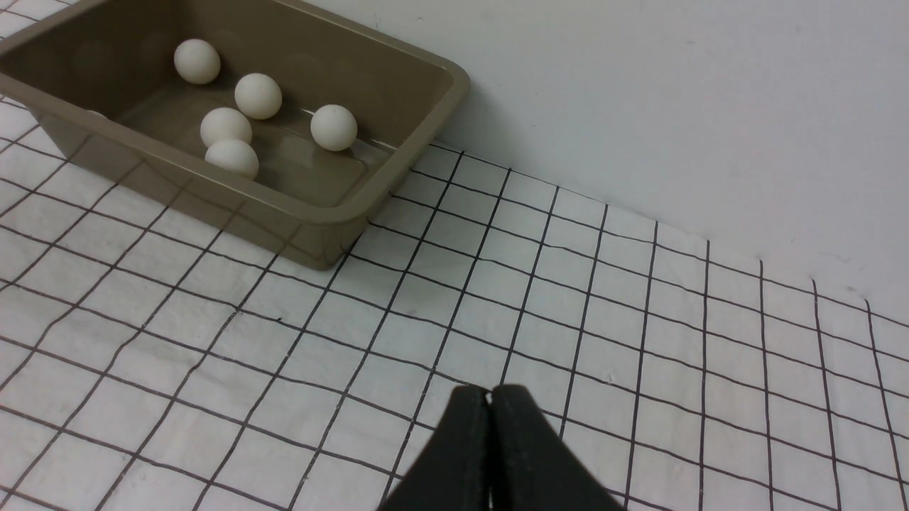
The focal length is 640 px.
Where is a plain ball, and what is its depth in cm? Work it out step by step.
Location: (197, 61)
Edges: (197, 39), (197, 84)
Size in the image = 84 − 39 = 45 px
Real size ≈ 3.8 cm
Depth = focal length × real size / size in the image = 640 × 3.8 / 45 = 54.0 cm
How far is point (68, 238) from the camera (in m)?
0.458
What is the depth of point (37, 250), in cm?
44.8
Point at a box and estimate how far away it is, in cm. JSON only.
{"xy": [86, 62], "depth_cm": 50.9}
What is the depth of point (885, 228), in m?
0.524
